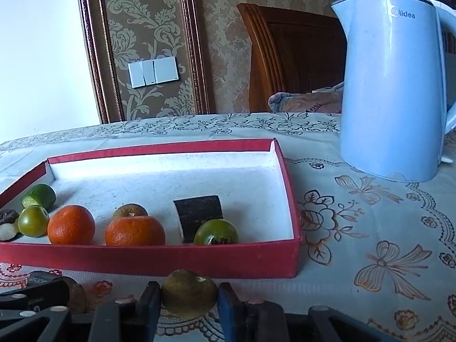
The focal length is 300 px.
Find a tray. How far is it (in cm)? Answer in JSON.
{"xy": [247, 172], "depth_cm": 33.3}
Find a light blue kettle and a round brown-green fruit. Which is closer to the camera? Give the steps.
Light blue kettle: at (397, 119), depth ~ 26.5 cm
Round brown-green fruit: at (189, 295), depth ~ 13.6 cm
Depths: 13.6 < 26.5
Closer: round brown-green fruit
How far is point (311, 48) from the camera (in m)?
1.149
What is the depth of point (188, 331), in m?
0.169
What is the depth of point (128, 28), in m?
0.847
